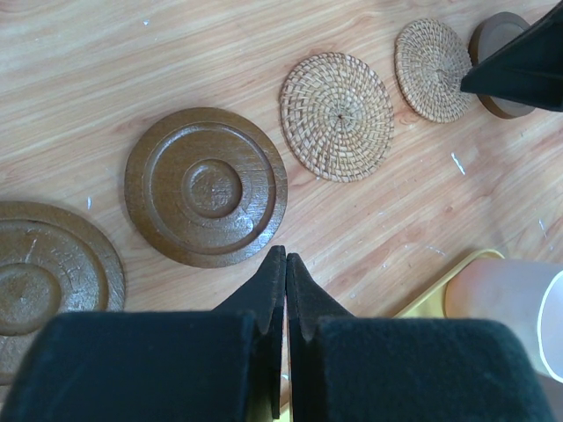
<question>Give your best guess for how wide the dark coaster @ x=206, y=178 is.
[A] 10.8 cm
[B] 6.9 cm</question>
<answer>[A]</answer>
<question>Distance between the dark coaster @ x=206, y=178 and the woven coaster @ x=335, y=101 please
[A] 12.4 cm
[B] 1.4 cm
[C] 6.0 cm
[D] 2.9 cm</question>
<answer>[A]</answer>
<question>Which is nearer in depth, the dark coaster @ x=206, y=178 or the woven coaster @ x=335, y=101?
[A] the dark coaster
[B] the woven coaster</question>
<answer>[A]</answer>
